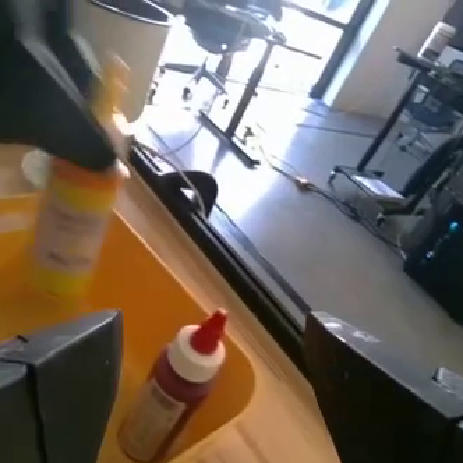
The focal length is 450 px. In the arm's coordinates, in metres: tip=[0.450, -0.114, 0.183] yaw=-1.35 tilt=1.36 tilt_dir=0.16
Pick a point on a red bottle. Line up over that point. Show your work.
Red bottle: pixel (166, 391)
Spot straight below the gripper: below the image
Offset right in the image ≈ 0.018 m
Offset up in the image ≈ 0.077 m
Image right, in the arm's axes = (cos(yaw), sin(yaw)) = (cos(-1.35), sin(-1.35)) = (0.219, -0.976)
Image up, in the arm's axes = (-sin(yaw), cos(yaw)) = (0.976, 0.219)
Move = offset right * image right + offset up * image up = 0.018 * (0.219, -0.976) + 0.077 * (0.976, 0.219) = (0.079, -0.001) m
New position = tip + move = (0.450, -0.114) + (0.079, -0.001) = (0.529, -0.115) m
Length of the move = sqrt(0.079^2 + (-0.001)^2) = 0.079 m
Lined up before the move (within 0.02 m)? 0.079 >= 0.02, so no
